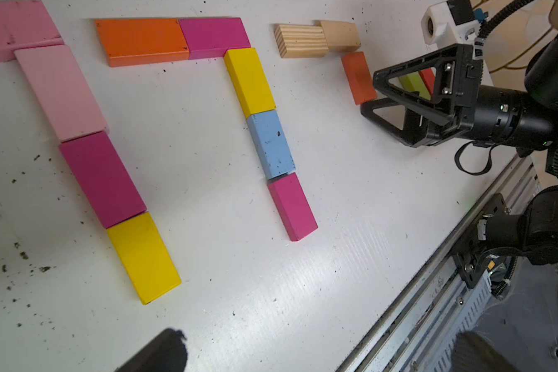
fingertip distance (the orange block seen at [137, 40]): 9.8 inches
the yellow block seen at [135, 236] from gripper fingertips: 6.8 inches
